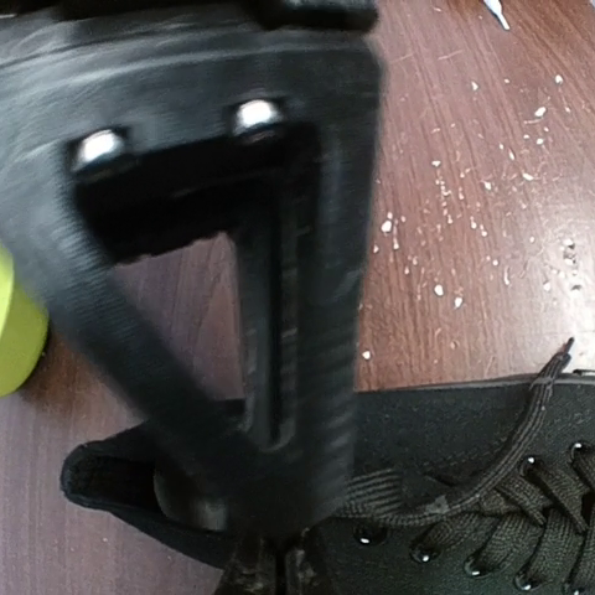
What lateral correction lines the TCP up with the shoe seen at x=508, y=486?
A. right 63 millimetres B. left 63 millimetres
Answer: A. right 63 millimetres
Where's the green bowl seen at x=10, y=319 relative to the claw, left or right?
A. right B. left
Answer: B. left
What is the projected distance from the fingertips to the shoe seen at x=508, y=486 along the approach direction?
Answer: 5 millimetres
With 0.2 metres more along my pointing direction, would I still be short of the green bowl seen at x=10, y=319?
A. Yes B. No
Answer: B. No
